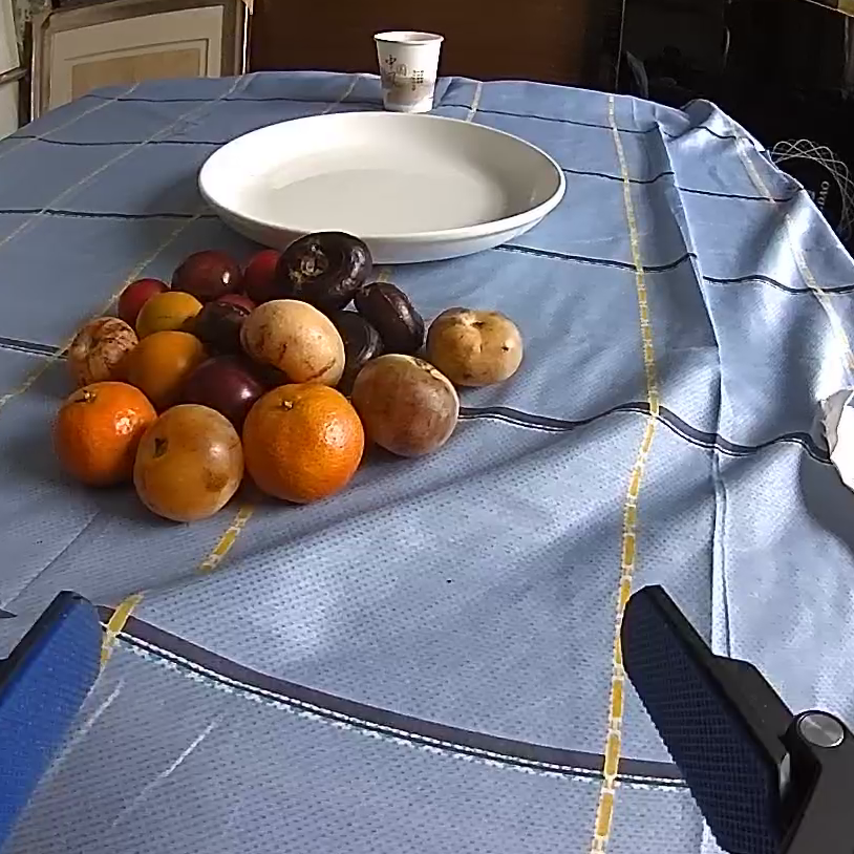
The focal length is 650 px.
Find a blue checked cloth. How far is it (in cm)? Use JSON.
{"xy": [305, 827], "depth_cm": 14.9}
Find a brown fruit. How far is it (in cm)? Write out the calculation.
Pixel: (189, 467)
Endpoints: (173, 520), (206, 407)
Apparent size = sqrt((206 - 173)^2 + (520 - 407)^2) = 118 px
Physical size: about 4.4 cm
Distance from the camera = focal length * physical size / apparent size = 650 * 4.4 / 118 = 24.2 cm
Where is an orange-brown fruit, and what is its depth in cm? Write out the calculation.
Pixel: (305, 439)
Endpoints: (243, 448), (365, 437)
Apparent size = sqrt((365 - 243)^2 + (448 - 437)^2) = 122 px
Physical size: about 4.5 cm
Distance from the camera = focal length * physical size / apparent size = 650 * 4.5 / 122 = 24.0 cm
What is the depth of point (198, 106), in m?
0.692
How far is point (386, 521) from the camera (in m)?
0.229
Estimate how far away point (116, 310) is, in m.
0.365
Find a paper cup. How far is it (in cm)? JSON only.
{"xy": [410, 55], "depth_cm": 59.5}
